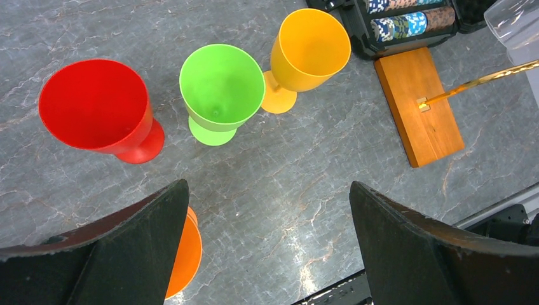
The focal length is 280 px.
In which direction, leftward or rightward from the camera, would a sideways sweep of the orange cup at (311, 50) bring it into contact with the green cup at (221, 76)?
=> leftward
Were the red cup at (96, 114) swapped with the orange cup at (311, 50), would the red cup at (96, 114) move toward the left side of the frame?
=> no
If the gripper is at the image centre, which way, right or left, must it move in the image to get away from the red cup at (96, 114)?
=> right
